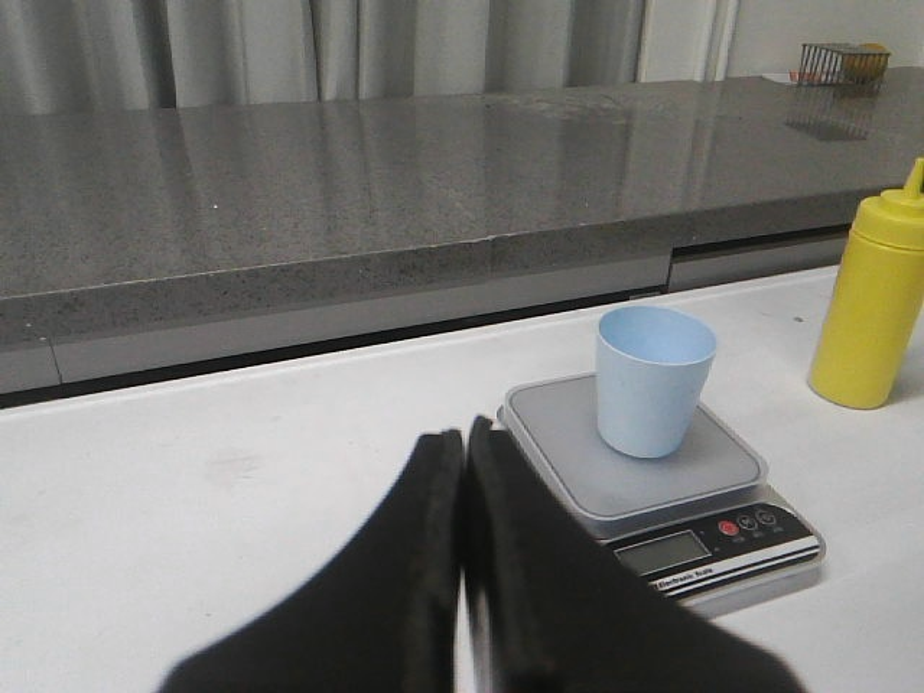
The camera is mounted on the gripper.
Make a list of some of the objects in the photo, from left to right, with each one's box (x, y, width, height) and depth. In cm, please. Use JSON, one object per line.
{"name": "digital kitchen scale", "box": [500, 375, 324, 241], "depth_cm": 44.7}
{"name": "light blue cup", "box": [596, 305, 120, 153], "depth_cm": 42.3}
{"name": "black wire basket", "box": [793, 43, 98, 45], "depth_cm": 132.6}
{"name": "yellow squeeze bottle", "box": [808, 157, 116, 252], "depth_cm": 53.4}

